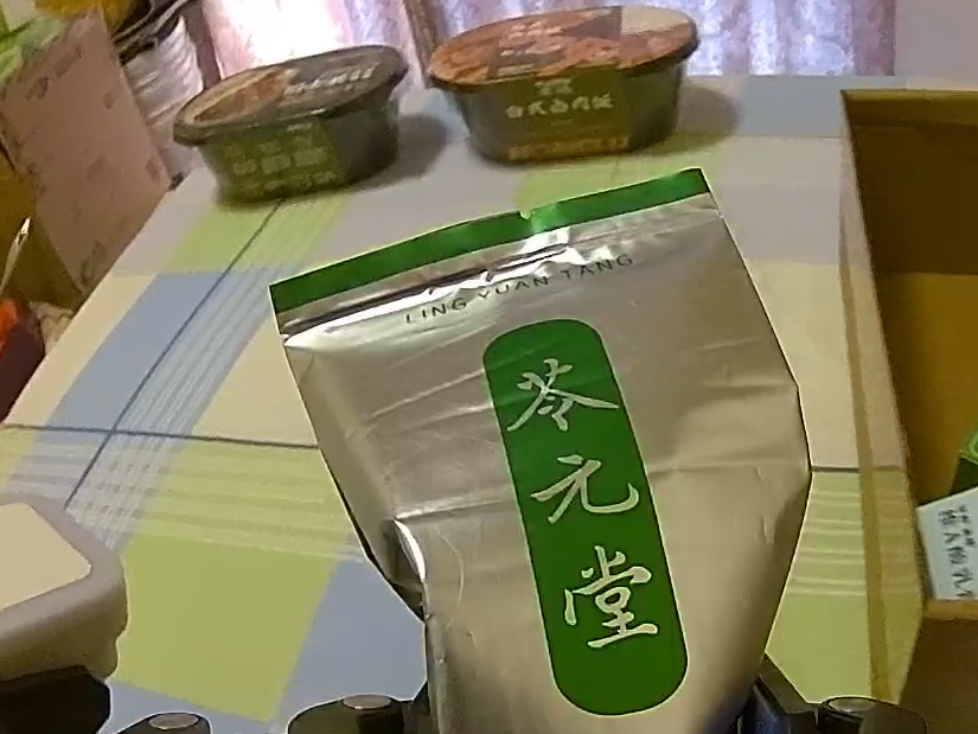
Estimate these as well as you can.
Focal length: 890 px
the depth at the foil packet seen at <554, 410> (millimetres)? Number only.

116

I'm about to grab the green label seen at <594, 540>. How wide is it (millimetres)? Number only.

16

Camera distance of the green label seen at <594, 540> (millimetres)? Number only.

108

